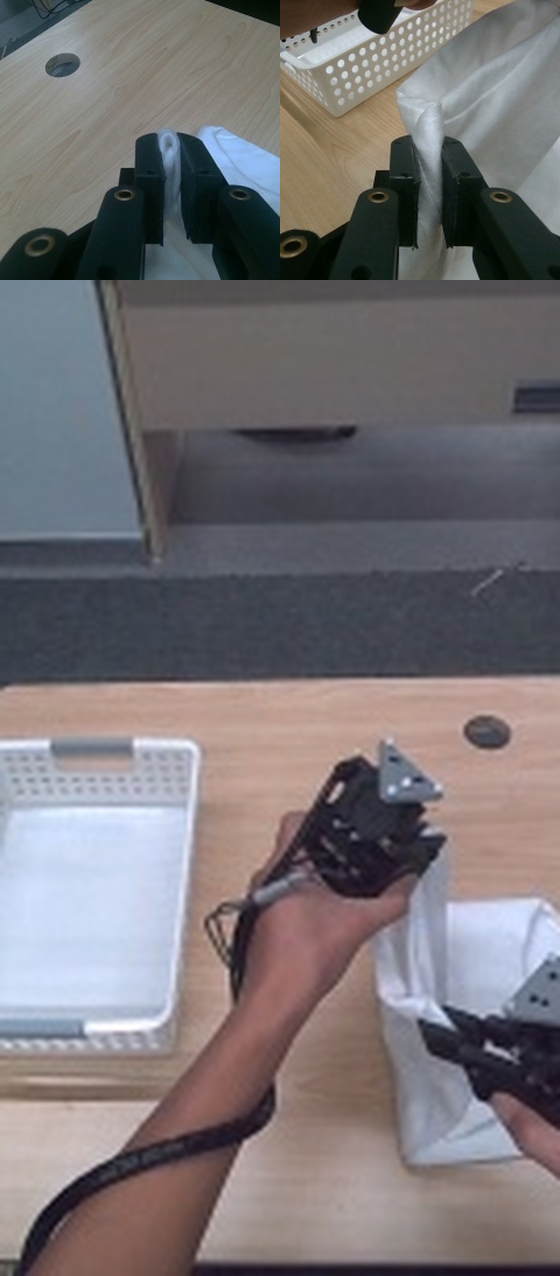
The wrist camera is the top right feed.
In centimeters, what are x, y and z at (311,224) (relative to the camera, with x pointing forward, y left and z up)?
(22.7, 10.0, -7.8)

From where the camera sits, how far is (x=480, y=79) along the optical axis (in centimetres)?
11.6

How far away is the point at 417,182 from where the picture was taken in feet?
0.26

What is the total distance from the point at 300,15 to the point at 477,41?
0.09 meters

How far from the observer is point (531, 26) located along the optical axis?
0.481 ft

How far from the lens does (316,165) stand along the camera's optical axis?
0.891ft

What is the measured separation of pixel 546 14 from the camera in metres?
0.15

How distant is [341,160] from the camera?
273 millimetres

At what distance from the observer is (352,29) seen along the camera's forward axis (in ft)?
1.52

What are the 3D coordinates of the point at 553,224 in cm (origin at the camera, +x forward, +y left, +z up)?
(21.4, -10.9, -6.9)

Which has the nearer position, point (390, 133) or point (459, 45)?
point (459, 45)

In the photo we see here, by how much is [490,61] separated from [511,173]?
83 millimetres

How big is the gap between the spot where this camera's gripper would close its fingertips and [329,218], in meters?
0.16

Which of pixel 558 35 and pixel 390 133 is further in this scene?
pixel 390 133

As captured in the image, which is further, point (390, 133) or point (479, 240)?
point (390, 133)

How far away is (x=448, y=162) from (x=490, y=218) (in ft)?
0.09

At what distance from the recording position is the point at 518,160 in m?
0.17

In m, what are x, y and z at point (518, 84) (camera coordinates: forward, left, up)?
(0.120, -0.045, 0.026)

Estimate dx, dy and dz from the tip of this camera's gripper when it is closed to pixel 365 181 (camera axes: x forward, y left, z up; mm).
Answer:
(141, 56, -34)

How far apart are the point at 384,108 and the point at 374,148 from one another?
6.5 cm

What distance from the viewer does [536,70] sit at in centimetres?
12.5

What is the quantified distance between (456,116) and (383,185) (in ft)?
0.16

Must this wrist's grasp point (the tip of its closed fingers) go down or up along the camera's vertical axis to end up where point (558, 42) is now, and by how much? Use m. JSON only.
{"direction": "up", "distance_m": 0.058}

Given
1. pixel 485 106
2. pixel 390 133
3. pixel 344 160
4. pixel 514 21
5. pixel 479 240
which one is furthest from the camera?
pixel 390 133

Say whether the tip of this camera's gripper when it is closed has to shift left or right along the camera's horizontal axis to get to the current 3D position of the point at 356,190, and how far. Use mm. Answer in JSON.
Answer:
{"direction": "left", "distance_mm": 64}

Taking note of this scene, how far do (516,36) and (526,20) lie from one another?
0.046ft

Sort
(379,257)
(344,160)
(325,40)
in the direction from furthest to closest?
(325,40) → (344,160) → (379,257)
